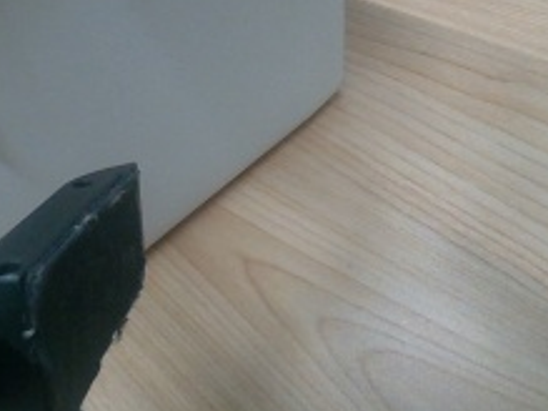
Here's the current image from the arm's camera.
[request] Is the surface at (166,372) in front of the box wall near (81,33), as seen from the camera? (Y/N)
[reply] N
[request] Please report the distance between the lens and the surface at (56,359).
[reply] About 6.9 centimeters
[request] Looking at this photo, what's the depth of the surface at (374,124)?
[reply] About 20.4 centimeters
[request] Can you tell how far the surface at (211,191) is from the camera?
[reply] About 18.2 centimeters
[request] how far is the surface at (529,329) from the box wall near (81,33) in real life
[reply] About 13.3 centimeters
